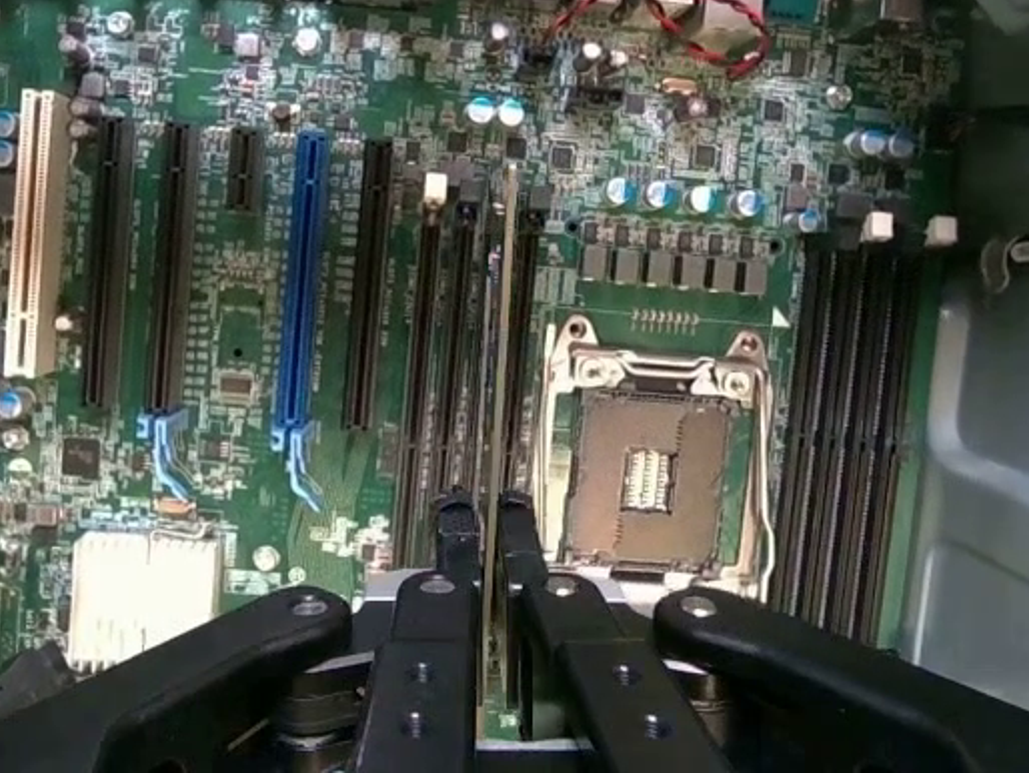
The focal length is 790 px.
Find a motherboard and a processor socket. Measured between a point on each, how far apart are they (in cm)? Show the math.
Motherboard: pixel (241, 475), depth ≈ 25.4 cm
Processor socket: pixel (655, 461), depth ≈ 25.5 cm
Difference across the image ≈ 13.4 cm
Depth difference = 25.5 - 25.4 = 0.1 cm
Straight-line distance = sqrt(difference across the image^2 + depth difference^2) = sqrt(13.4^2 + 0.1^2) = 13.4 cm
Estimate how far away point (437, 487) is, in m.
0.253
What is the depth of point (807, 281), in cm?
25.3
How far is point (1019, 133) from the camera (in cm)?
22.9
